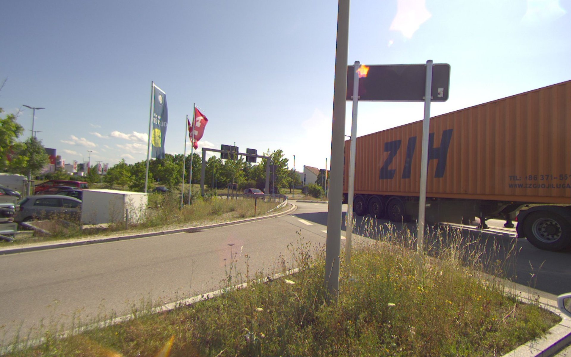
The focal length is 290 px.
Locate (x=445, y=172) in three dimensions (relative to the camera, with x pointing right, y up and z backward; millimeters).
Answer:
(5484, 265, -10146)

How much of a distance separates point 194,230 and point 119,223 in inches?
138

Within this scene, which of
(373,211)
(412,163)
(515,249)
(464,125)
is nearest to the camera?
(515,249)

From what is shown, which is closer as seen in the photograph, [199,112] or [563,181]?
[563,181]

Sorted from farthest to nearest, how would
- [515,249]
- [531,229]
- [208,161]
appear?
[208,161] → [531,229] → [515,249]

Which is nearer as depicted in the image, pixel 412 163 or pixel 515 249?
pixel 515 249

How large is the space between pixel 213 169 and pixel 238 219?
65159mm

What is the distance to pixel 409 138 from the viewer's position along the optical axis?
11.6m

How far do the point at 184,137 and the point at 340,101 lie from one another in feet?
76.9

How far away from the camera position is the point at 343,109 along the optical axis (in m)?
3.13

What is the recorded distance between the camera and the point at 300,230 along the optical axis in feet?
29.3

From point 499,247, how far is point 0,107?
1396 cm

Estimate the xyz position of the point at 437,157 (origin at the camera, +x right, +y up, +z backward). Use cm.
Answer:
(537, 80, -1050)

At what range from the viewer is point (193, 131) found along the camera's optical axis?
21.8m

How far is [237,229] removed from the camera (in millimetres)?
8958

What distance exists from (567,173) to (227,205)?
13828mm

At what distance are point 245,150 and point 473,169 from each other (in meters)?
40.0

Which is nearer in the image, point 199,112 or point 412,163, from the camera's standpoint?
point 412,163

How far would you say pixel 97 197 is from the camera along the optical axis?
1345cm

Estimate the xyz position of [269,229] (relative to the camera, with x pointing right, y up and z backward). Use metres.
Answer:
(-0.57, -1.47, -9.21)

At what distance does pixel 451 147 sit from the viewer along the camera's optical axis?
9.94 m

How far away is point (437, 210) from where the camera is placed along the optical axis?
10.4 metres

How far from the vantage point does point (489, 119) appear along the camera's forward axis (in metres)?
8.69
